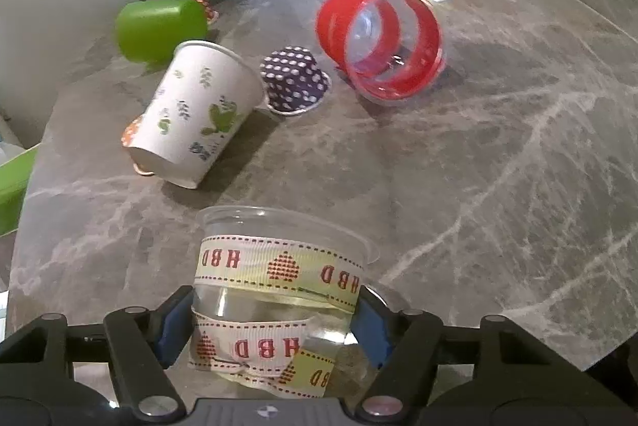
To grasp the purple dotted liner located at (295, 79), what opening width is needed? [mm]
Approximately 43 millimetres
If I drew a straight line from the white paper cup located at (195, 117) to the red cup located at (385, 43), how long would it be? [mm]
Approximately 143 millimetres
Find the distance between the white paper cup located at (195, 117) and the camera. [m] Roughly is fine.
Approximately 0.23 metres
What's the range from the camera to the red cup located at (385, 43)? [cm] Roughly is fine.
Approximately 25 centimetres
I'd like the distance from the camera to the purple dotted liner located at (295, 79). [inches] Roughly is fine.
Approximately 10 inches
